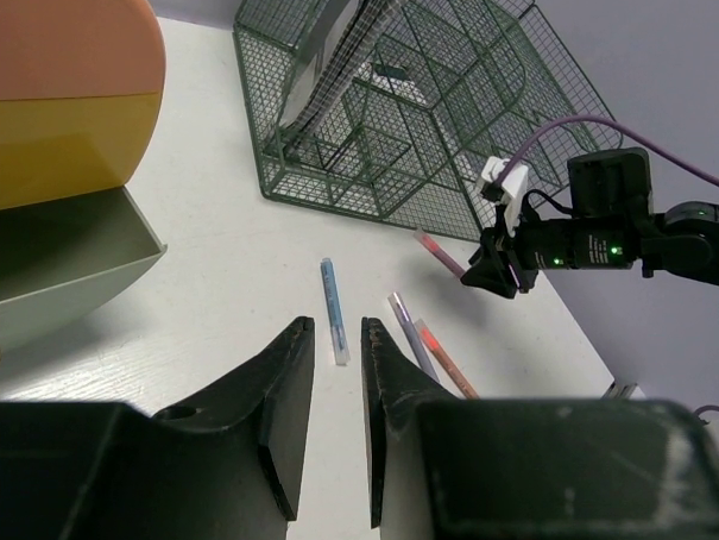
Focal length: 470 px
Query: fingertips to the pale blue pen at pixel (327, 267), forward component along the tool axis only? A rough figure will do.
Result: 0.25 m.
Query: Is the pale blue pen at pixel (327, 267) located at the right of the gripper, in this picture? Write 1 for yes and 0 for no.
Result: 0
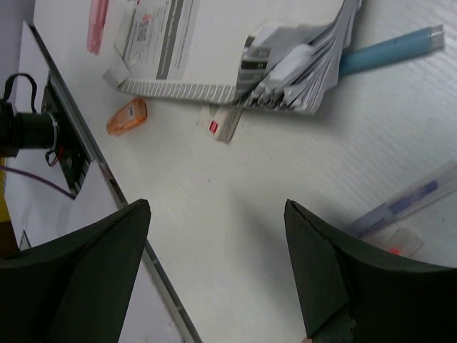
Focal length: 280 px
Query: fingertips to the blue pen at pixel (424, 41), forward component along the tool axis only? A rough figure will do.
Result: 0.06 m.
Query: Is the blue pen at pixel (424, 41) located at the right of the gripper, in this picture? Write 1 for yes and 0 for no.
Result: 1
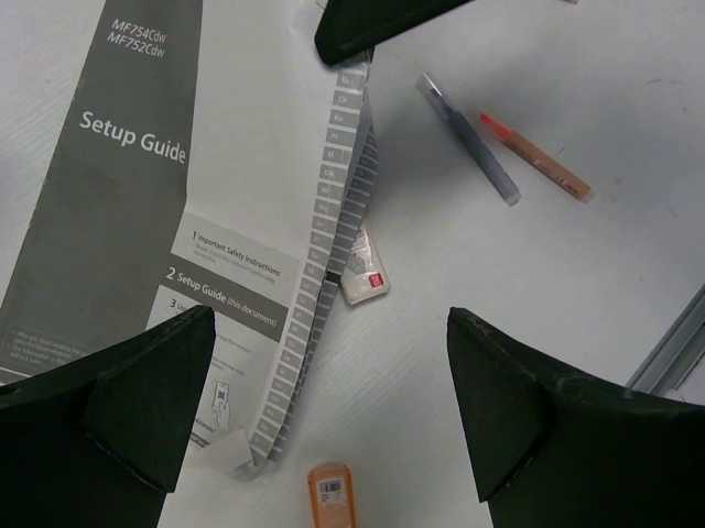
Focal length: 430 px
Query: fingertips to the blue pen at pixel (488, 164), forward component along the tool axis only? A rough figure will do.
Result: 0.18 m.
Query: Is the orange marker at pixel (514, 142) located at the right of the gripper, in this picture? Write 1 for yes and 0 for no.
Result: 1
